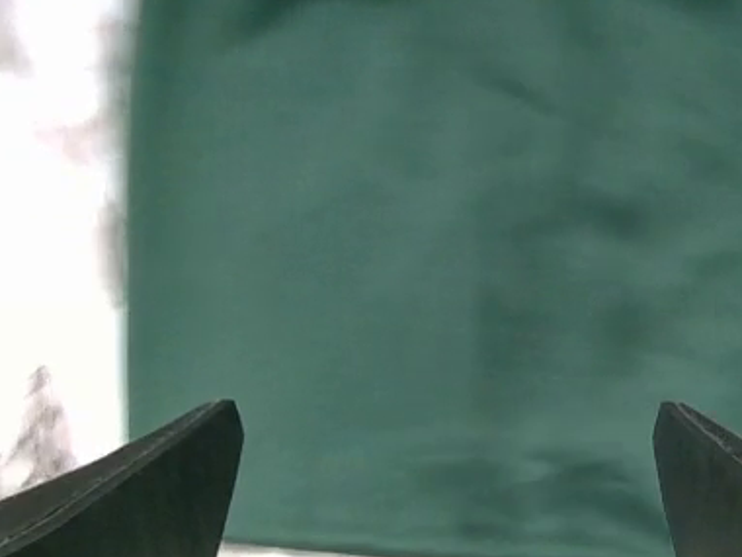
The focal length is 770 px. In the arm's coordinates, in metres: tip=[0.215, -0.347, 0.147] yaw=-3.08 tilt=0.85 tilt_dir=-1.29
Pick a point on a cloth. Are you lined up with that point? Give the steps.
Cloth: at (448, 208)
Going straight down, the gripper lands at: (546, 359)
Error right in the image ≈ -0.037 m
Error up in the image ≈ 0.055 m
Image right, in the arm's axes = (cos(yaw), sin(yaw)) = (cos(-3.08), sin(-3.08)) = (-0.998, -0.062)
Image up, in the arm's axes = (-sin(yaw), cos(yaw)) = (0.062, -0.998)
Move = error right * image right + error up * image up = -0.037 * (-0.998, -0.062) + 0.055 * (0.062, -0.998) = (0.040, -0.053) m
Goal = tip + move = (0.215, -0.347) + (0.040, -0.053) = (0.255, -0.400) m
Length of the move = sqrt(0.040^2 + (-0.053)^2) = 0.066 m
Lined up (within 0.02 m)? 0.066 >= 0.02, so no
